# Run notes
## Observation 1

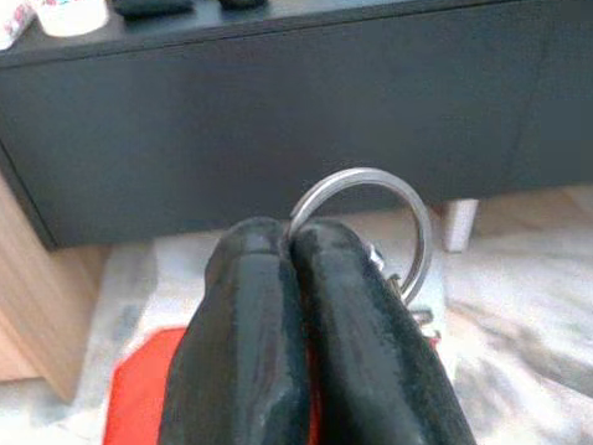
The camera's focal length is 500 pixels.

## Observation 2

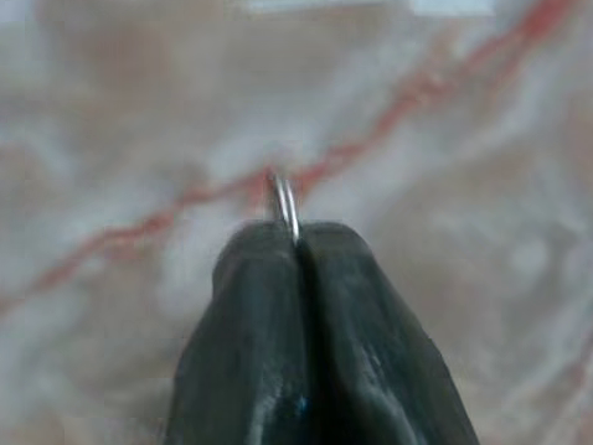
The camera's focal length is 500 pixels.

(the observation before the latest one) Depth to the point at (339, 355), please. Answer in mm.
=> 61 mm
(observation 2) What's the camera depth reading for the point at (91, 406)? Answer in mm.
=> 197 mm
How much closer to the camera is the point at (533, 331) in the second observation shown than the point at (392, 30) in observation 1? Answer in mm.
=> 374 mm
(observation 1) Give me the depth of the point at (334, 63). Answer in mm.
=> 666 mm
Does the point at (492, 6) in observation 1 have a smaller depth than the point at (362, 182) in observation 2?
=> Nope
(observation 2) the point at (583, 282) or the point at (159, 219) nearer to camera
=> The point at (159, 219)
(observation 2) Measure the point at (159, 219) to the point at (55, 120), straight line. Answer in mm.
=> 49 mm
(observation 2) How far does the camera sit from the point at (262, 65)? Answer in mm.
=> 179 mm
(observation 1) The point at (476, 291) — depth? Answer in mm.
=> 983 mm
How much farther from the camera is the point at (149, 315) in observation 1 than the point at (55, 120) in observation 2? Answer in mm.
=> 823 mm
